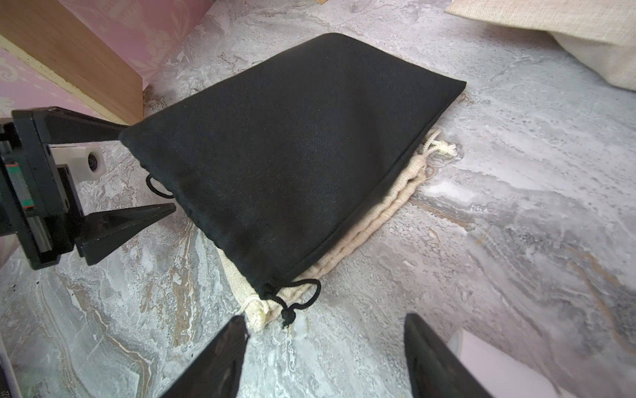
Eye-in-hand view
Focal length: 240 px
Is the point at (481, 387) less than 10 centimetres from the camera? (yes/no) Yes
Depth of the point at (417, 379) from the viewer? Around 8.5 centimetres
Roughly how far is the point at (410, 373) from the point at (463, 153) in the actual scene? Around 18.2 centimetres
